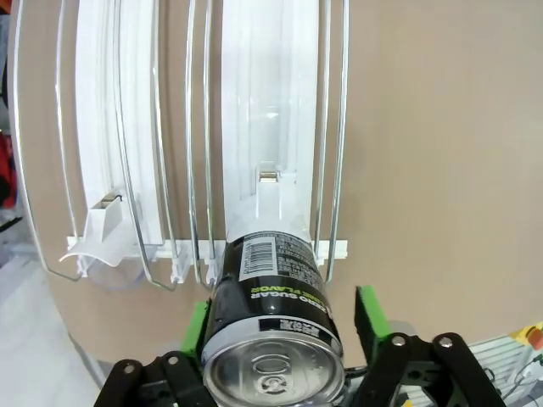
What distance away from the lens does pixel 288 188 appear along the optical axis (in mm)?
221

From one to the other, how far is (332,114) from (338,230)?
93 mm

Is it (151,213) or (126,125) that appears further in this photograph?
(151,213)

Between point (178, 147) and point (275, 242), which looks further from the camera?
point (178, 147)

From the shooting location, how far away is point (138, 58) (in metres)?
0.19

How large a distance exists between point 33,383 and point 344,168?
65.39 inches

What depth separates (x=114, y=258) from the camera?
174 millimetres

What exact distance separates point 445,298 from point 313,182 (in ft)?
0.63

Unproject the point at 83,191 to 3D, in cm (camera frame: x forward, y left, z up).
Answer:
(22.6, 15.8, 1.5)

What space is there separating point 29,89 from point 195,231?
19.7 cm

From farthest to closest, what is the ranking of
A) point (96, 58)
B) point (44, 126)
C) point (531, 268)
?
point (531, 268), point (44, 126), point (96, 58)

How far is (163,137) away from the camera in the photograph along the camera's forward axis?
8.35 inches

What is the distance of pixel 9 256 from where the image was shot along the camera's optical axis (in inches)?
49.49

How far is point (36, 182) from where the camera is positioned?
0.735ft

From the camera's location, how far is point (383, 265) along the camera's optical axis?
10.23 inches

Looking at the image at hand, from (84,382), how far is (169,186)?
6.147ft

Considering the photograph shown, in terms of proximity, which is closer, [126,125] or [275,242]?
[275,242]

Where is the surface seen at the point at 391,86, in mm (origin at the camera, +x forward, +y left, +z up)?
(204, -88, 90)

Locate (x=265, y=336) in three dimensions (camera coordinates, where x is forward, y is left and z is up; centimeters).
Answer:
(9.2, 0.2, -4.0)

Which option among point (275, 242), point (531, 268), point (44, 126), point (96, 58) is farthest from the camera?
point (531, 268)

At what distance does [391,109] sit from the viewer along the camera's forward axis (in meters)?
0.21

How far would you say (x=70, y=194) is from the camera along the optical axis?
0.23m

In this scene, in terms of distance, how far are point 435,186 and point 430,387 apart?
185mm
